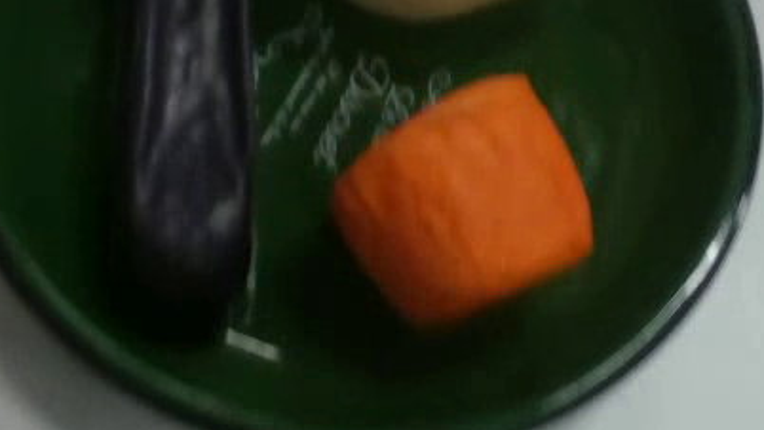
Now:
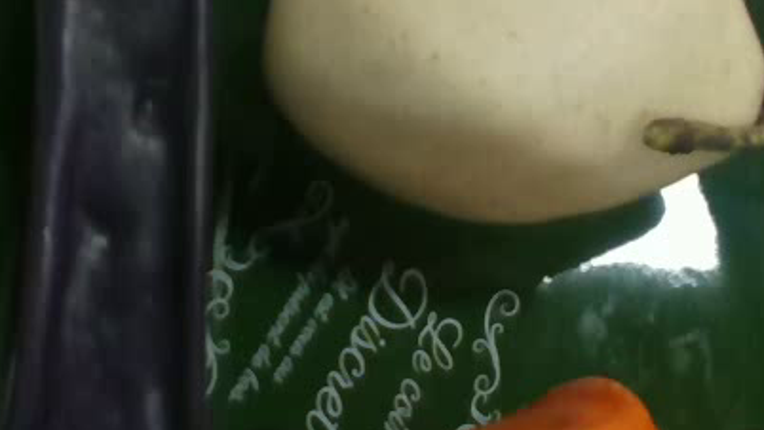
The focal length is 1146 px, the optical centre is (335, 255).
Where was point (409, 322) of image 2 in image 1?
[378, 91]
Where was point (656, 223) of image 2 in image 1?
[540, 23]
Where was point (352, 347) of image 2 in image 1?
[341, 108]
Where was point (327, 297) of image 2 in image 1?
[322, 77]
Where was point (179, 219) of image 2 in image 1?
out of view
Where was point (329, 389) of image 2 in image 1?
[327, 134]
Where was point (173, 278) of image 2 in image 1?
[228, 24]
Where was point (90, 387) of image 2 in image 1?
[180, 85]
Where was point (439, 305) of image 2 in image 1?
[397, 80]
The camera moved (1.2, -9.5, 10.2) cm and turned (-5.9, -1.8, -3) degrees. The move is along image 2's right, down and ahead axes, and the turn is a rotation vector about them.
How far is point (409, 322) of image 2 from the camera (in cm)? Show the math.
In image 1: (378, 91)
Lens distortion: small
With the camera's turn undone = (378, 91) rotated by (5.9, 1.8, 3) degrees = (427, -29)
Parallax in y = -29 - 322 = -351 px
Pixels from centre = -29 - 255 = -284 px
Depth = (focal length · move down - pixels from centre · move ahead) / parallax = (1146 · (-9.5) - (-284) · 10.2) / (-351) = (-10887 - (-2896.8)) / (-351) = -7990.2 / (-351) = 22.8 cm
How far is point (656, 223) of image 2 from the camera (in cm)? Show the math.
In image 1: (540, 23)
Lens distortion: small
With the camera's turn undone = (540, 23) rotated by (5.9, 1.8, 3) degrees = (599, -92)
Parallax in y = -92 - 223 = -315 px
Pixels from centre = -92 - 255 = -347 px
Depth = (focal length · move down - pixels from centre · move ahead) / parallax = (1146 · (-9.5) - (-347) · 10.2) / (-315) = (-10887 - (-3539.4)) / (-315) = -7347.6 / (-315) = 23.3 cm
